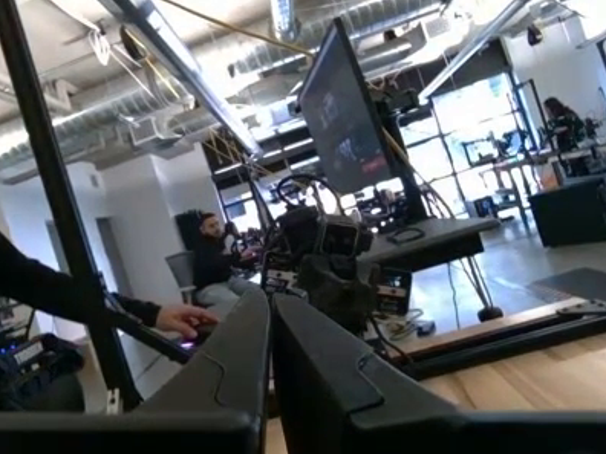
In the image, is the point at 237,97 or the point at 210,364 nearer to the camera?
the point at 210,364

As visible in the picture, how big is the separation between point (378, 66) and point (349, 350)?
596.4 cm

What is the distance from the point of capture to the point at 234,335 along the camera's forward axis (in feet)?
0.274

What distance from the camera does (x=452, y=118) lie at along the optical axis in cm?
571.2

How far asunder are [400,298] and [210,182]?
16.802 ft

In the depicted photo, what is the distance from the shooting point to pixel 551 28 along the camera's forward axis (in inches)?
220.09

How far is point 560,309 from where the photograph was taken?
33.10 inches

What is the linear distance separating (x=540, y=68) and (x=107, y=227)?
4.983 meters

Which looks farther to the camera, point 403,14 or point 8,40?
point 403,14

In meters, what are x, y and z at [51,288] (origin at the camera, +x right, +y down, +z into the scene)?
(-0.469, 0.115, 0.861)

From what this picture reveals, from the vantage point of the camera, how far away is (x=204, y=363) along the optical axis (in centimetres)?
6.9

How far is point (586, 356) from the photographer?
692 mm

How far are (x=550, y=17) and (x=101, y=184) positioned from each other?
5.155 m

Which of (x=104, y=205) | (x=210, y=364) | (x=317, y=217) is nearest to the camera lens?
(x=210, y=364)

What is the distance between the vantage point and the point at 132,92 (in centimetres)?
454.7

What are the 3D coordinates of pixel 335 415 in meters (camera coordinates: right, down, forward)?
(0.004, 0.024, 0.065)

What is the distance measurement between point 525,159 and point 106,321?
217.35 inches

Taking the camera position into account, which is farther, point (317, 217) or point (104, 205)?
point (104, 205)

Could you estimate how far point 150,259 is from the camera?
5.390 m

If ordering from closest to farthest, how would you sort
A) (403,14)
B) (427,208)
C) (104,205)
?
(427,208), (403,14), (104,205)

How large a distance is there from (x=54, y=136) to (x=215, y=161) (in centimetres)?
488.1

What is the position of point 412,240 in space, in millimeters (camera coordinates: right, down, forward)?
(243, 32, 1184)

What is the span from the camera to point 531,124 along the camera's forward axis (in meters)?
5.602
